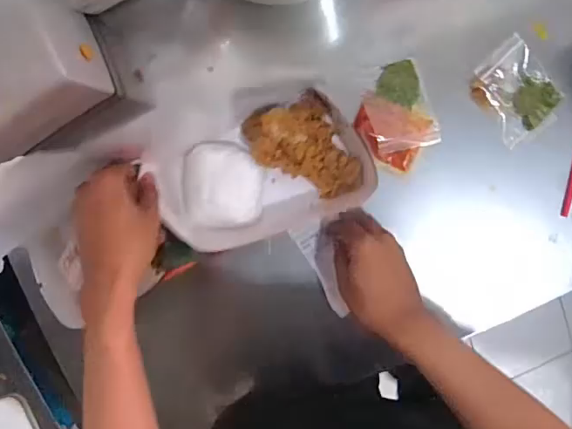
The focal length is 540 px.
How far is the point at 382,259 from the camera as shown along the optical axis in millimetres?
509

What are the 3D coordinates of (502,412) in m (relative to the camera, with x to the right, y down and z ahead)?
(0.179, 0.160, 0.391)

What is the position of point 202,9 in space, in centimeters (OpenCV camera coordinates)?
(-11.8, -29.1, 70.9)

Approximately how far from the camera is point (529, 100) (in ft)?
1.815

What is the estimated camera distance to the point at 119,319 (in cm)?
41.1

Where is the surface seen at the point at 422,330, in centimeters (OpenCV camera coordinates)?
(12.7, 10.6, 47.7)

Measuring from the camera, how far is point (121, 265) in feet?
1.358

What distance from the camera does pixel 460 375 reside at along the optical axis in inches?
17.17

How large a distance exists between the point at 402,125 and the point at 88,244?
0.348 m

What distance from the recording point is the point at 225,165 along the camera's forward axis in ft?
1.696

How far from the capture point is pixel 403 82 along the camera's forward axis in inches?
22.24

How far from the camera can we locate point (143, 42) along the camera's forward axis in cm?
72.4

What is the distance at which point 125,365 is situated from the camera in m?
0.406
